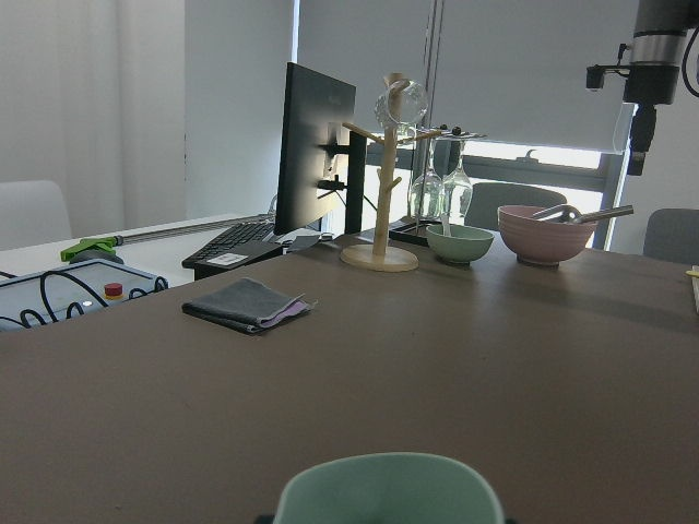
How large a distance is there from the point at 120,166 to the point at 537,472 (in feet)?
8.24

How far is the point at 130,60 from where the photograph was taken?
228.7 cm

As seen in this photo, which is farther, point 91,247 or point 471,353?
point 91,247

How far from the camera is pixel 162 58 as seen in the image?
86.76 inches

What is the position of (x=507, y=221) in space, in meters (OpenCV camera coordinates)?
(0.320, -0.090, 1.035)

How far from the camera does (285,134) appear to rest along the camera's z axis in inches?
37.16

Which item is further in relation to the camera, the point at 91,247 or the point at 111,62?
the point at 111,62

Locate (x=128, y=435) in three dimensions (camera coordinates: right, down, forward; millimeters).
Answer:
(-177, 135, 404)

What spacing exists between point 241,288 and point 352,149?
56.8cm

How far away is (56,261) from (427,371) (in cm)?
95.5

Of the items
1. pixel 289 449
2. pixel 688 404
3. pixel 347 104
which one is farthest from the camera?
pixel 347 104

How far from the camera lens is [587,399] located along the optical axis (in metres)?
0.52

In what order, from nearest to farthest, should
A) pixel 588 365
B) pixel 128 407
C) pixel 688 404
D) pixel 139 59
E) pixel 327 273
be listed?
pixel 128 407, pixel 688 404, pixel 588 365, pixel 327 273, pixel 139 59

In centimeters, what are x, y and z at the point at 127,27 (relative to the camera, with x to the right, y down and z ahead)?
(-99.0, -105.5, 225.0)

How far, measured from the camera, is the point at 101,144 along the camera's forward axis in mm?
2411

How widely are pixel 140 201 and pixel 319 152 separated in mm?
1642

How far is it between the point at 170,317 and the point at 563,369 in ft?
1.55

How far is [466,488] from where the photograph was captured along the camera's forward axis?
173mm

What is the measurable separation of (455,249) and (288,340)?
1.558 feet

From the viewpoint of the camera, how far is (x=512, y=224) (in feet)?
3.35

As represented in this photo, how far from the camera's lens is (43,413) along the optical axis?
422 millimetres

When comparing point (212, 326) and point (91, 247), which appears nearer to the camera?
point (212, 326)

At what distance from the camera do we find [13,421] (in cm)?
40.6
